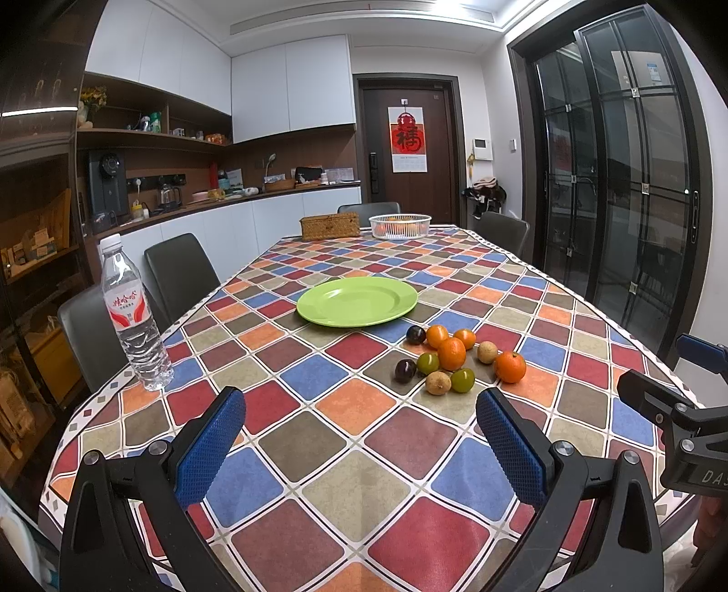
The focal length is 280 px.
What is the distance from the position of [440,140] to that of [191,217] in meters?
2.266

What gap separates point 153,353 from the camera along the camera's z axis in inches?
11.84

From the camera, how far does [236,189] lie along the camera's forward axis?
2.178 meters

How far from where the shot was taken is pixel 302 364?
0.366m

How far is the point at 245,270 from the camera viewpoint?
836 mm

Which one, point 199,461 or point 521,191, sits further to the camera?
point 521,191

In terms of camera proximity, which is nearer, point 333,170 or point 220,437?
point 220,437

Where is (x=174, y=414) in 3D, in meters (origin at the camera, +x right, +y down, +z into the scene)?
(-0.233, 0.131, 0.274)

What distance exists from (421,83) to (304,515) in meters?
2.973

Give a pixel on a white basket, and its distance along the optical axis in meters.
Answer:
(399, 226), 1.055 meters

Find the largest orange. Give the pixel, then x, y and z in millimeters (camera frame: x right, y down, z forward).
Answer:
(510, 366), at (172, 66, 284)

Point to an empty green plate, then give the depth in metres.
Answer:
(357, 301), 0.531 metres

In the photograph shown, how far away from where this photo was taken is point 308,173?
2.166m

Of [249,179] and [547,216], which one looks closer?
[547,216]

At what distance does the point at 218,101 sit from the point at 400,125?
1.634 m

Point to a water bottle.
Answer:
(132, 313)

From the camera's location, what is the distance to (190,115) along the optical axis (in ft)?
4.514

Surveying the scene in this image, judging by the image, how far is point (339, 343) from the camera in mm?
410

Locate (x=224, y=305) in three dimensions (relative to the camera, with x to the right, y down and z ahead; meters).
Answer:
(-0.312, -0.010, 0.586)

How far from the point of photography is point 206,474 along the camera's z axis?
6.9 centimetres

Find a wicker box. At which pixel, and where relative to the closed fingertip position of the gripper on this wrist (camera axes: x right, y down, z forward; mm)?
(329, 226), offset (-134, -392, 1029)

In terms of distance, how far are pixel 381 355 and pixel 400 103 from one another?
2.683 meters
